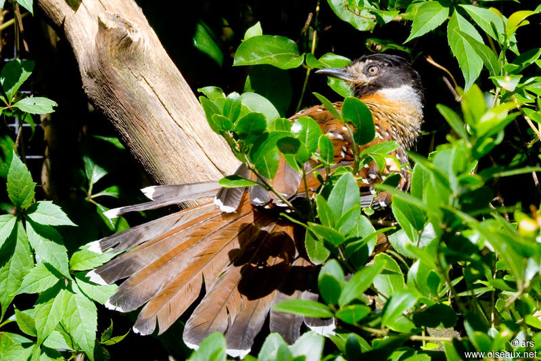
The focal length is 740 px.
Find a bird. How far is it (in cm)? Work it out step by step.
Pixel: (252, 227)
Edge pixels: (133, 327), (422, 91)
Apparent size = sqrt((422 - 133)**2 + (327 - 91)**2) = 373 px
Actual size ~ 26.6 cm
Distance from the camera = focal length * actual size / apparent size = 740 * 26.6 / 373 = 52.8 cm
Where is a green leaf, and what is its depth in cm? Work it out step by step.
Pixel: (464, 47)
Edge pixels: (455, 11), (473, 83)
Apparent size = sqrt((473 - 455)**2 + (83 - 11)**2) = 74 px
Actual size ~ 5.7 cm
Distance from the camera = focal length * actual size / apparent size = 740 * 5.7 / 74 = 57.0 cm
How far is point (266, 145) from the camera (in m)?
0.416
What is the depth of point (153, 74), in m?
0.614
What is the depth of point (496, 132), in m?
0.358
